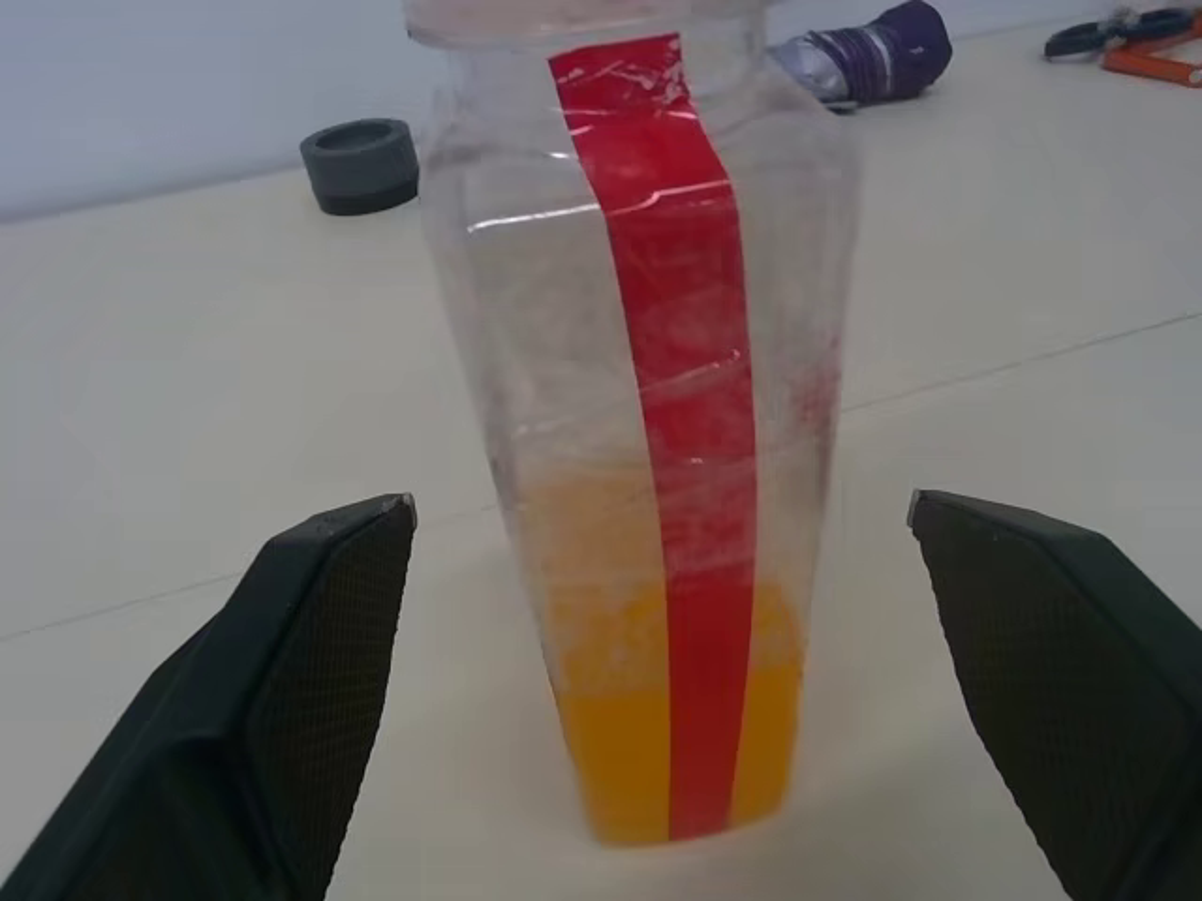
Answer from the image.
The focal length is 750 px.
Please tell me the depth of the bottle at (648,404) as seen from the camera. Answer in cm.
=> 9.2 cm
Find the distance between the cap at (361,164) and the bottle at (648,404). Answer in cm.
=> 36.6 cm
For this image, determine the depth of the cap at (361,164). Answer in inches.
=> 15.6 in
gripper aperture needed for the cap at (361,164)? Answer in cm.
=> 5.8 cm
